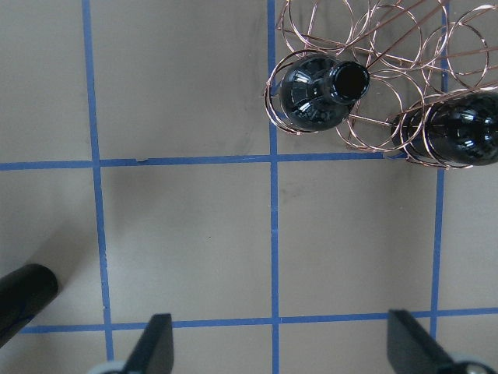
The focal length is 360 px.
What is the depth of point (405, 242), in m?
0.52
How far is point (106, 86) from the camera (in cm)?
48.3
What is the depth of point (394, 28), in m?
0.48
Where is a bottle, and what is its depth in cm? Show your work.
Pixel: (308, 108)
Edges: (311, 131), (332, 57)
Size in pixels = √((332 − 311)² + (131 − 57)²) = 77 px
Real size ≈ 6.9 cm
Depth = focal length × real size / size in pixels = 360 × 6.9 / 77 = 32.3 cm
